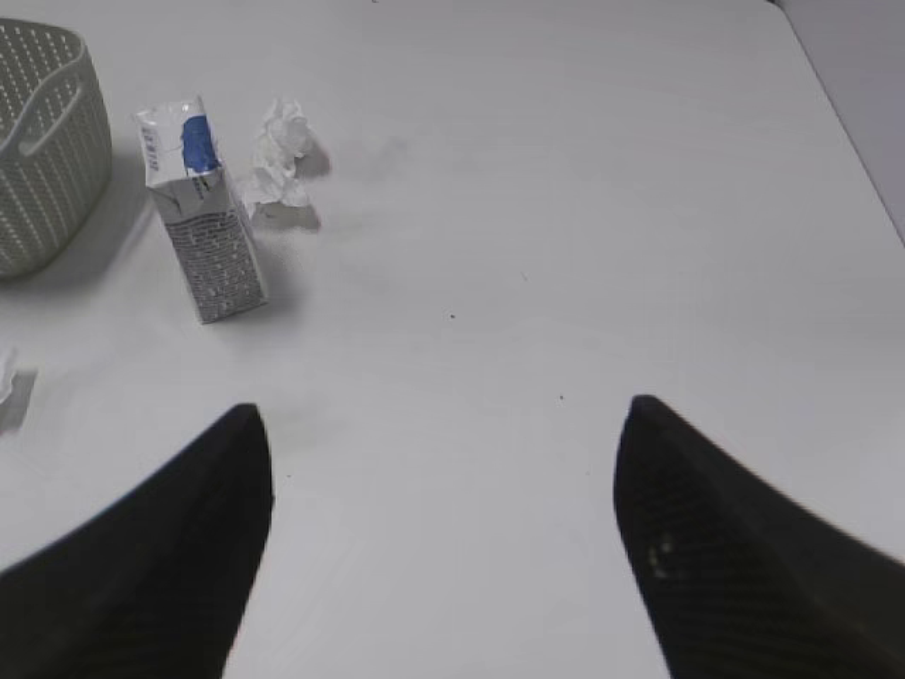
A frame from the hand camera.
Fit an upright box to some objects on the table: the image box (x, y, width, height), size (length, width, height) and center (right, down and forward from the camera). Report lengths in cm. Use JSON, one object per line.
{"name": "white carton", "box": [136, 98, 131, 225], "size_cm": [5.9, 3.8, 10.1], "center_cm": [-12.9, -6.3, 36.8]}

